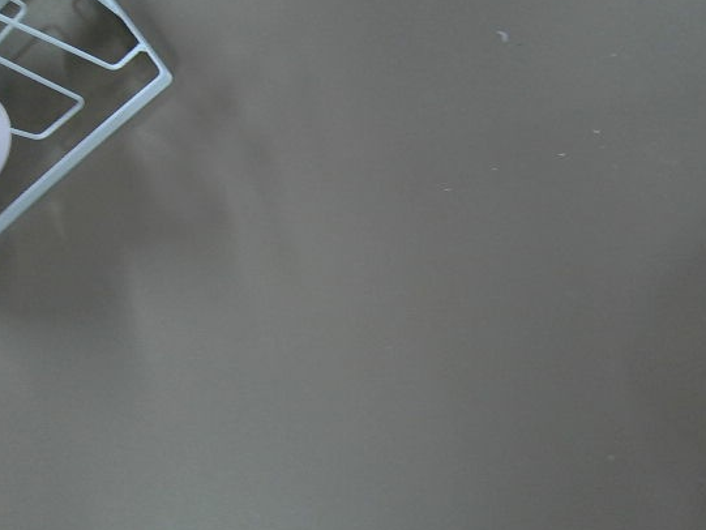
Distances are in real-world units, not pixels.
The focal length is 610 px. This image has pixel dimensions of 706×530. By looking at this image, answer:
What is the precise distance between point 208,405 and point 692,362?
0.31 m

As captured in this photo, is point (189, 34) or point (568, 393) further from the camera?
point (189, 34)

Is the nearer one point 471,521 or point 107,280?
point 471,521

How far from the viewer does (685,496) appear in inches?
14.50

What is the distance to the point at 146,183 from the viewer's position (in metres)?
0.42

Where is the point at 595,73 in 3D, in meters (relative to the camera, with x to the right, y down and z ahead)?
(0.153, -0.121, 0.378)

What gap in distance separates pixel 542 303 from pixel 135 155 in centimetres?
29.2

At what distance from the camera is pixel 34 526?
43.2 cm

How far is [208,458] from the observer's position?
41.4cm

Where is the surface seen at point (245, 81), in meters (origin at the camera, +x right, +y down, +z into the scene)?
(-0.073, -0.125, 0.413)

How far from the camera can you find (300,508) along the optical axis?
0.40 meters

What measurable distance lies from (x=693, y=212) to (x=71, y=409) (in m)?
0.43

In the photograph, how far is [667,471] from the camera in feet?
1.21

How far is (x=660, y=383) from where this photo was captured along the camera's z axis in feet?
1.22

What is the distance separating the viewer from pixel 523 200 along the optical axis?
1.261 ft

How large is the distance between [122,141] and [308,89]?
0.448ft

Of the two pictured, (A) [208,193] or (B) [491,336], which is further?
(A) [208,193]

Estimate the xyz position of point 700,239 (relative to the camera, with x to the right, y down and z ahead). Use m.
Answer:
(0.213, -0.016, 0.368)

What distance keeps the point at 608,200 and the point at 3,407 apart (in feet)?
1.43

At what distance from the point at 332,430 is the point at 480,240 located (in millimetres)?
157

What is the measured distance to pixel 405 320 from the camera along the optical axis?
395 mm
